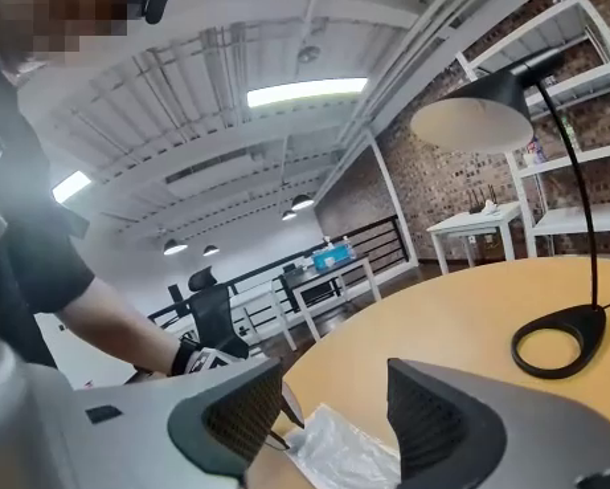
A straight line from the table located at (480, 313) to the spot at (385, 170) would be 3.14 m long.
The difference in camera distance, the spot at (408, 175) minus the table located at (480, 313), is 2.30 m.
Comparing how far the spot at (346, 151) and the spot at (381, 316) are from the camera, the farther is the spot at (346, 151).
The distance from the spot at (346, 151) to the spot at (381, 316) is 3.88 m.
The spot at (401, 102) is at a depth of 2.16 m.
Comparing how far the spot at (385, 170) and the spot at (269, 93) are from the camera, the farther is the spot at (385, 170).
From the lens, the spot at (162, 164) is about 2.40 m away.
